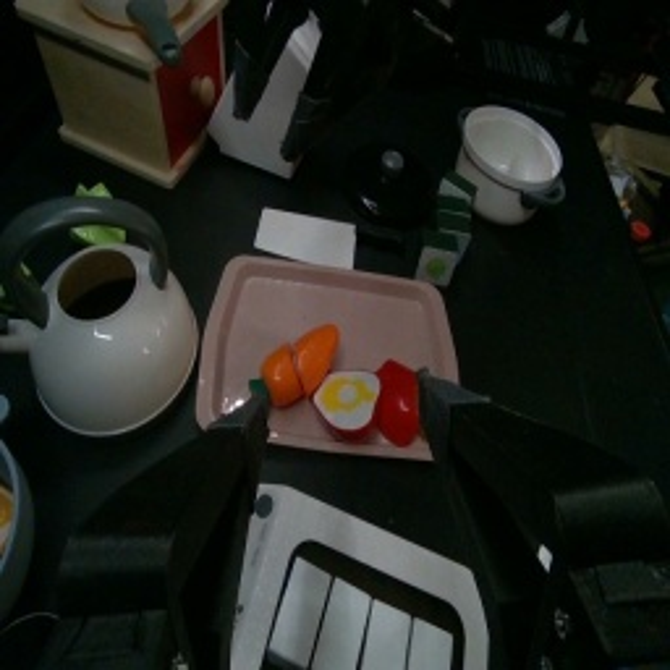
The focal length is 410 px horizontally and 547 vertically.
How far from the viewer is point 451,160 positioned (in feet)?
1.738

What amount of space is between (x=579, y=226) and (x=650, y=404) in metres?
0.191

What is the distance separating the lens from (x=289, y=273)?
0.395 meters

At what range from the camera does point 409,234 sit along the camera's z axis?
17.79 inches

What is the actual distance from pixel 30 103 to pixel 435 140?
48.7 centimetres

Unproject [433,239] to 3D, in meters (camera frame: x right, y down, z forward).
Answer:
(0.094, -0.073, 0.401)

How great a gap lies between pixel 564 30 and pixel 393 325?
26.78 inches

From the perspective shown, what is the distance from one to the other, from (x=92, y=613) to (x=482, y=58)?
0.800 metres

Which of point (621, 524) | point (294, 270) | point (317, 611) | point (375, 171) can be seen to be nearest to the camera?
point (621, 524)

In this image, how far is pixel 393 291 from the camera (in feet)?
1.319

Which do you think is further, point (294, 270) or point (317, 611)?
point (294, 270)

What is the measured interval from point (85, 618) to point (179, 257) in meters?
0.359

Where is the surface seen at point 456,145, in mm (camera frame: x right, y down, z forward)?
(161, -195, 549)

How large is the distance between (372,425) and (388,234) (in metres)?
0.183

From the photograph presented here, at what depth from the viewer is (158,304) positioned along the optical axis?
29.8 centimetres

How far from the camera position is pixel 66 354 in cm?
26.8

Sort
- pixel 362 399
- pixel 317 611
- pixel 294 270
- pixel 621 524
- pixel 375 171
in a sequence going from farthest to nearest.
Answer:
pixel 375 171 > pixel 294 270 > pixel 362 399 > pixel 317 611 > pixel 621 524

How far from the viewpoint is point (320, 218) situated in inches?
17.53

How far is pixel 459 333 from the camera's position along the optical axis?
0.394m

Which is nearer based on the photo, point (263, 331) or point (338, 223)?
point (263, 331)

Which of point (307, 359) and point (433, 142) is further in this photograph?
point (433, 142)

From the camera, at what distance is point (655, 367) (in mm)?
403

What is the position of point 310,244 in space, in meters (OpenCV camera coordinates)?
(-0.027, -0.073, 0.424)
